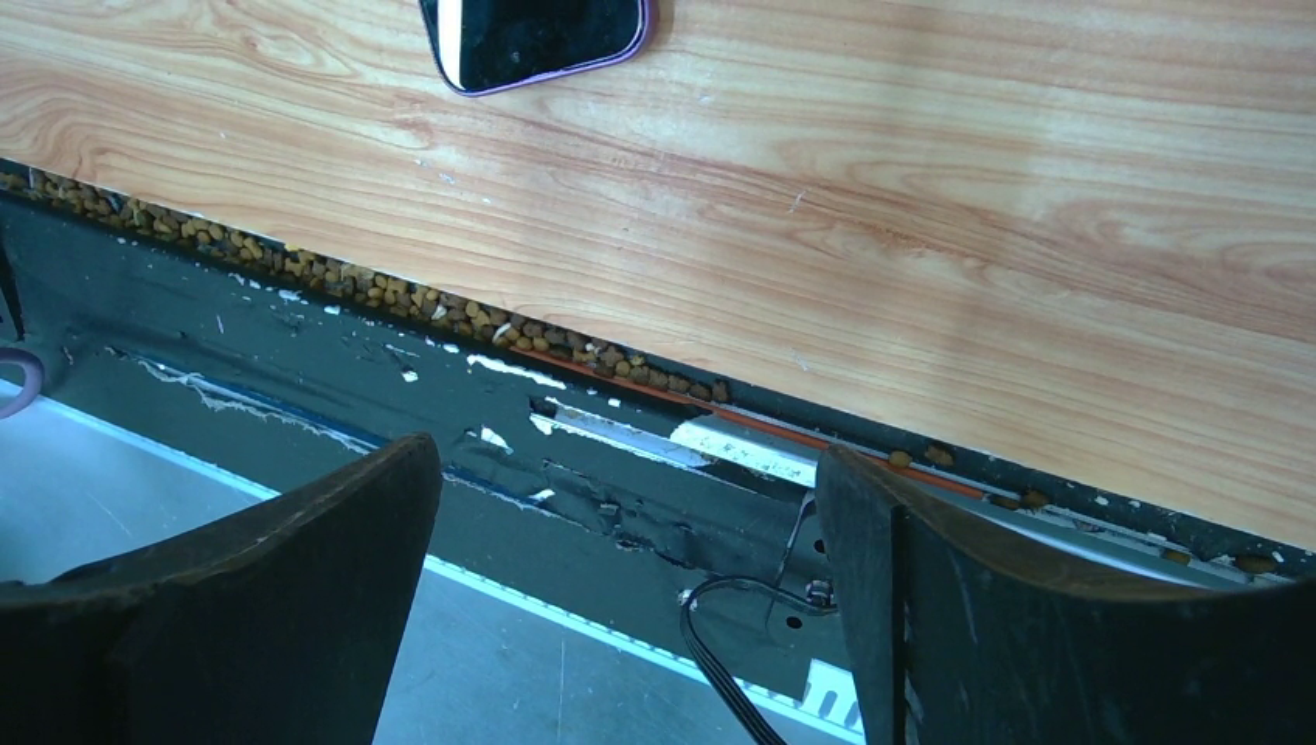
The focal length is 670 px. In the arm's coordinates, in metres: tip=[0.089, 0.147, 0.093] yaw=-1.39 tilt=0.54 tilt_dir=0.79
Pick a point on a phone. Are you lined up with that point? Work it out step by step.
Phone: pixel (505, 42)
Spot straight below the gripper: (717, 321)
Error right in the image: about -0.063 m
Error up in the image: about 0.084 m
Image right, in the arm's axes = (cos(yaw), sin(yaw)) = (cos(-1.39), sin(-1.39)) = (0.180, -0.984)
Image up, in the arm's axes = (-sin(yaw), cos(yaw)) = (0.984, 0.180)
Move = error right * image right + error up * image up = -0.063 * (0.180, -0.984) + 0.084 * (0.984, 0.180) = (0.071, 0.077) m
Goal = tip + move = (0.089, 0.147) + (0.071, 0.077) = (0.160, 0.224) m
Length of the move = sqrt(0.071^2 + 0.077^2) = 0.105 m
Lined up (within 0.02 m)? 0.105 >= 0.02, so no
